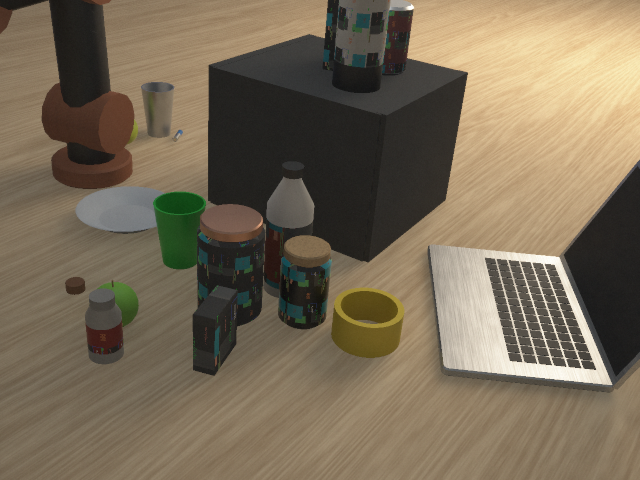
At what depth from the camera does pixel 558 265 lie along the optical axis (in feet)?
3.919

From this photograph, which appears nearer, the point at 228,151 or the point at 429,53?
the point at 228,151

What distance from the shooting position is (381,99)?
1.122 m

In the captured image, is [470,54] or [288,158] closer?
[288,158]

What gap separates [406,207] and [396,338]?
32.5cm

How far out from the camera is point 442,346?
98.4 cm

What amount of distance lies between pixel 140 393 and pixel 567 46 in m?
2.116

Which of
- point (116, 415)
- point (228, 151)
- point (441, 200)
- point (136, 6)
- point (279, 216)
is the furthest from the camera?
point (136, 6)

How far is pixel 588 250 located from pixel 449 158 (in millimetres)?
313

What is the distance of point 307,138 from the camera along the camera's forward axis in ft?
3.769

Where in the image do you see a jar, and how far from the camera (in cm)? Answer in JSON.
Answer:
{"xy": [304, 282], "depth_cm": 96.9}

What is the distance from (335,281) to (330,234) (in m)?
0.101

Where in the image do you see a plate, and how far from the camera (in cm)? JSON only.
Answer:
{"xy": [119, 209], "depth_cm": 126.2}

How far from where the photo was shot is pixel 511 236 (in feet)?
4.247

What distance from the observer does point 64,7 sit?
1191mm

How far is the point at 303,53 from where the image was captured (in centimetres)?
130.8

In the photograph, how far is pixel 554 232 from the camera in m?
1.320

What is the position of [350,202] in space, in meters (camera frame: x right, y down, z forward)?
(0.047, -0.058, 1.150)

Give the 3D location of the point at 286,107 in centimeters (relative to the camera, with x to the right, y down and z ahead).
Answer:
(-5.1, -20.3, 114.8)
